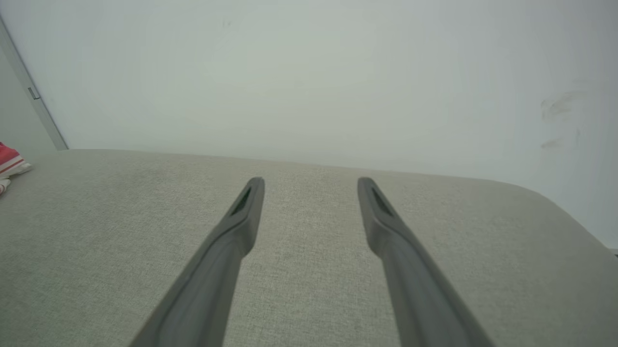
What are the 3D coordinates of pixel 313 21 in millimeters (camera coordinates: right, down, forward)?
(11, -310, 482)

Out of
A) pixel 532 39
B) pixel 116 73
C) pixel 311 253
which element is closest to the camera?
pixel 311 253

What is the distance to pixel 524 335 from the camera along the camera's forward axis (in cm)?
19.2

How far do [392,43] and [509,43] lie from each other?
8.96 inches

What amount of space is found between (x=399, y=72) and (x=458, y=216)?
0.328 meters

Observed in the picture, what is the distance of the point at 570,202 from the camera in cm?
57.5

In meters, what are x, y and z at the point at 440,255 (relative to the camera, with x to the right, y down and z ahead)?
(0.149, 0.095, 0.263)

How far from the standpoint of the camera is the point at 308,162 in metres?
0.631

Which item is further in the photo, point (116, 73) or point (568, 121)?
point (116, 73)

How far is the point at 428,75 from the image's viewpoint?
0.498m

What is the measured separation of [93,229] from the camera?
0.948ft

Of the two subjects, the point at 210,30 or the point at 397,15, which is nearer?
the point at 397,15

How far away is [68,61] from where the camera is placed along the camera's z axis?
0.608 metres

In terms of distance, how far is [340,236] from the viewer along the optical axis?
0.284m

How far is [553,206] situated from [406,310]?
48.5cm

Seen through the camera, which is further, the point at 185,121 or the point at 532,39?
the point at 185,121

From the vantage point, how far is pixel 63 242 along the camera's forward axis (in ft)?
0.884

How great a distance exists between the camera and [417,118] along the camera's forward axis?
1.772 ft

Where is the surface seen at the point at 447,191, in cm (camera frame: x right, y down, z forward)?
(22.7, 3.2, 38.2)

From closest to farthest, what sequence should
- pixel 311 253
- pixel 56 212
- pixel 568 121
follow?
1. pixel 311 253
2. pixel 56 212
3. pixel 568 121

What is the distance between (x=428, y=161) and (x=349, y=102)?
0.812 ft

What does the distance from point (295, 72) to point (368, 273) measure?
0.450 m

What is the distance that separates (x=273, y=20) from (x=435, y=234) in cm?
50.3
